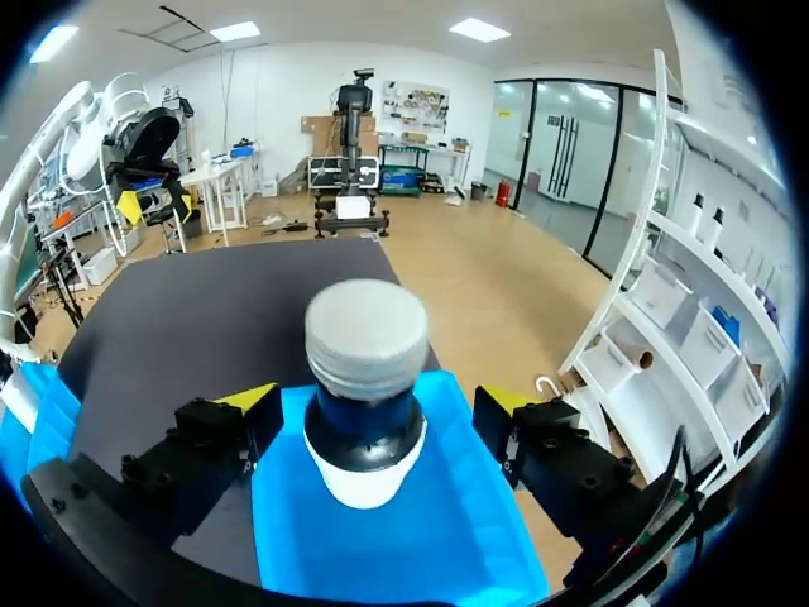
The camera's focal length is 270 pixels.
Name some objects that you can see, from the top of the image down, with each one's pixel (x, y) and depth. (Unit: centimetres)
- pegboard: [415, 106], 348.9 cm
- cardboard box: [309, 124], 314.9 cm
- cardboard box: [407, 137], 374.6 cm
- white table: [216, 181], 156.6 cm
- red fire extinguisher: [503, 192], 373.4 cm
- white storage bin: [607, 363], 91.6 cm

